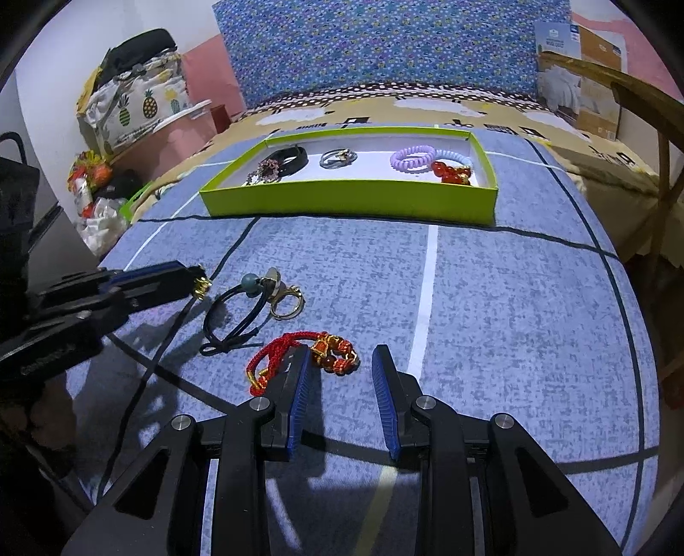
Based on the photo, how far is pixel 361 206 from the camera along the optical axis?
198 mm

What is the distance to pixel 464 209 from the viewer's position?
0.17 meters

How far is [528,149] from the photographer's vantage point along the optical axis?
0.27 metres

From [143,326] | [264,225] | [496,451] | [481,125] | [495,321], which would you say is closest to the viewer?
[496,451]

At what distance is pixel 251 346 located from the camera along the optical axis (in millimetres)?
143

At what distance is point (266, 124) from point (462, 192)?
935 mm

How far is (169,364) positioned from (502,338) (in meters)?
0.20

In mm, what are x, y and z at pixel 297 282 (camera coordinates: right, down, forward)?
(-28, -3, 171)

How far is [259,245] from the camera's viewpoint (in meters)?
0.20

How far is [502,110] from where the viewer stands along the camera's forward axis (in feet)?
2.27

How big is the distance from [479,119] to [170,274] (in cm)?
86.1

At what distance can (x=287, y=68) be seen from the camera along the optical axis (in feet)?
3.43

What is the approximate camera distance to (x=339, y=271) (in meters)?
0.17

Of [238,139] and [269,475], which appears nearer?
[269,475]

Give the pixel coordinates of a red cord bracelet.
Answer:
(282, 345)

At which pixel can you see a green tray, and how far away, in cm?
(351, 201), 19.8 cm

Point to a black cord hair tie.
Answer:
(240, 317)

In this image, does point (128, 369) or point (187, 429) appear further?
point (128, 369)

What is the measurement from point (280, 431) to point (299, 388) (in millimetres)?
21

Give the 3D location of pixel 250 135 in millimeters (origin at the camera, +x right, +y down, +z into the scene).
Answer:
(-306, -517, 754)
